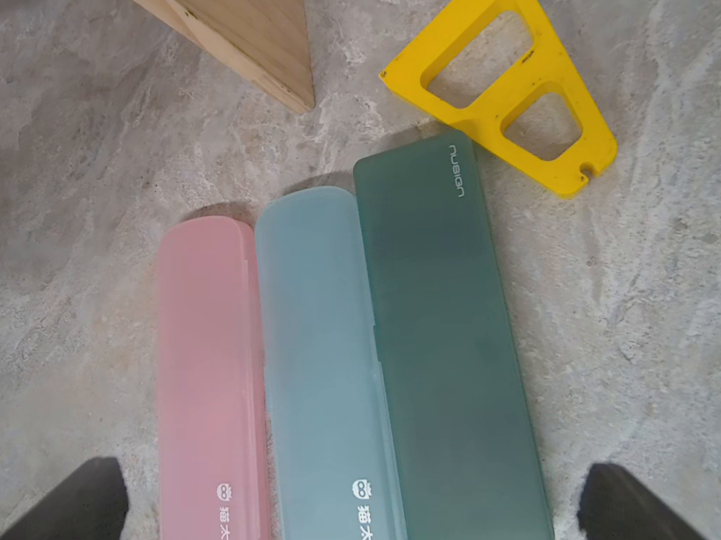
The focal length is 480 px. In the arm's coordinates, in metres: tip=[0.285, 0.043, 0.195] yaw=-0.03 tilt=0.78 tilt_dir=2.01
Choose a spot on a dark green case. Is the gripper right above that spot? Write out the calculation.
Dark green case: pixel (445, 340)
Where the gripper would land: (488, 382)
Gap right in the picture ≈ -0.022 m
Gap up in the picture ≈ 0.018 m
Picture right, in the arm's axes = (cos(yaw), sin(yaw)) = (cos(-0.03), sin(-0.03)) = (1.000, -0.030)
Picture up, in the arm's axes = (-sin(yaw), cos(yaw)) = (0.030, 1.000)
Move = gap right · picture right + gap up · picture up = -0.022 · (1.000, -0.030) + 0.018 · (0.030, 1.000) = (-0.021, 0.019) m
Goal = tip + move = (0.285, 0.043) + (-0.021, 0.019) = (0.264, 0.062) m
Distance to move = √((-0.021)² + 0.019²) = 0.028 m
Lined up (within 0.02 m)? 0.028 ≥ 0.02, so no
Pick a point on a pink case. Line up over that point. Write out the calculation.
Pink case: pixel (210, 383)
Where the gripper would land: (488, 382)
Gap right in the picture ≈ -0.184 m
Gap up in the picture ≈ -0.012 m
Picture right, in the arm's axes = (cos(yaw), sin(yaw)) = (cos(-0.03), sin(-0.03)) = (1.000, -0.030)
Picture up, in the arm's axes = (-sin(yaw), cos(yaw)) = (0.030, 1.000)
Move = gap right · picture right + gap up · picture up = -0.184 · (1.000, -0.030) + (-0.012) · (0.030, 1.000) = (-0.184, -0.006) m
Goal = tip + move = (0.285, 0.043) + (-0.184, -0.006) = (0.101, 0.037) m
Distance to move = √((-0.184)² + (-0.006)²) = 0.184 m
Lined up before moving (within 0.02 m)? 0.184 ≥ 0.02, so no
